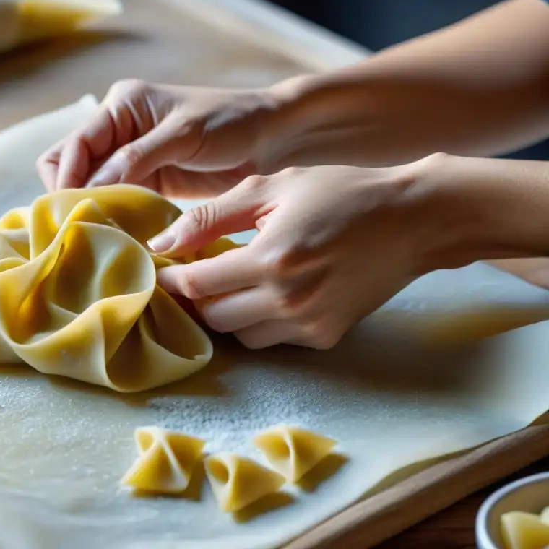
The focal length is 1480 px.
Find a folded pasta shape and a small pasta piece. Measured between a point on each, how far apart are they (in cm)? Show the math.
Folded pasta shape: at (61, 292), depth ≈ 82.1 cm
Small pasta piece: at (162, 460), depth ≈ 72.5 cm
Gap in the image plane ≈ 10.0 cm
Depth gap = 82.1 - 72.5 = 9.6 cm
Distance = √(gap in the image plane² + depth gap²) = √(10.0² + 9.6²) = 13.9 cm
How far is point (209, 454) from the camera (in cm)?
74.5
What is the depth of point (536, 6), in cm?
94.9
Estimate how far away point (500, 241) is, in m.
0.82
